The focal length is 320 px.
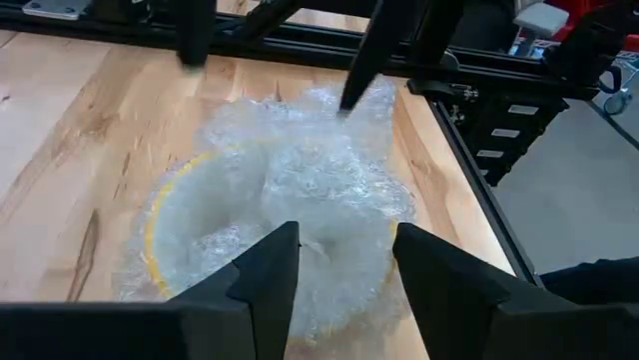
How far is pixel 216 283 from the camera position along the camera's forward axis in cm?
6.5

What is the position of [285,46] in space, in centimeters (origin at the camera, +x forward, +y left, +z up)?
(38.6, 4.5, 16.5)

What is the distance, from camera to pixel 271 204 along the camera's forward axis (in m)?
0.123

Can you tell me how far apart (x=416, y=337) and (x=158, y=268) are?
0.164 m

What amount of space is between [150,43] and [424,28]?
12.47 inches

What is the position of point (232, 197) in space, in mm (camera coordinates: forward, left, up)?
(130, 36, -5)

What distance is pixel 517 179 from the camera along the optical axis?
1458 millimetres

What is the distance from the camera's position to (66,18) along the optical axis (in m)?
0.337

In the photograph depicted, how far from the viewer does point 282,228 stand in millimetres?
98

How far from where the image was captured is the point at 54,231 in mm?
202

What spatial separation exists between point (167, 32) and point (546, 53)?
51.3 cm

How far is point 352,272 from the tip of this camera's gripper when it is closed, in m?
0.014

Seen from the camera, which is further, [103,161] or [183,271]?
[103,161]

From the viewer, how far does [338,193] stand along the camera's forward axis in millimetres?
120

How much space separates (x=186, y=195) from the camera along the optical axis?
12.1 cm

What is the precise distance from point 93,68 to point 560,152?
6.569 feet

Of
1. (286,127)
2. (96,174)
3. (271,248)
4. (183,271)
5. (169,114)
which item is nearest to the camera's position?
(271,248)

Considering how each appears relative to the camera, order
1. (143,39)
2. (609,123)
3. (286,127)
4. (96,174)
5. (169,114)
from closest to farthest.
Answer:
(286,127) → (96,174) → (169,114) → (143,39) → (609,123)

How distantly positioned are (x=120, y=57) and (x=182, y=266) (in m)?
0.330

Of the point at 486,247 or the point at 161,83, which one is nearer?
the point at 486,247

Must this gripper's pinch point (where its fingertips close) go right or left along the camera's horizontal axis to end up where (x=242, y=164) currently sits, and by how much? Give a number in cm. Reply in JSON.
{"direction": "left", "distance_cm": 4.2}

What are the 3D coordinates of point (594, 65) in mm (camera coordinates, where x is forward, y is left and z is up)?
(434, -370, 161)

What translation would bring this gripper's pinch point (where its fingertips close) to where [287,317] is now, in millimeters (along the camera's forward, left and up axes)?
(-25, 19, -16)

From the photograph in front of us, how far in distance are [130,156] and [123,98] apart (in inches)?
3.13

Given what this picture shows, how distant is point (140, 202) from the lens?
0.228 m

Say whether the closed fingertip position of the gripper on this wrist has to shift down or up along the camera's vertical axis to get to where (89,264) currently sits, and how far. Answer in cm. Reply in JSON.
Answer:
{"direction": "down", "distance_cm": 2.9}

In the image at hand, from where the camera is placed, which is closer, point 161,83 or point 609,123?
point 161,83
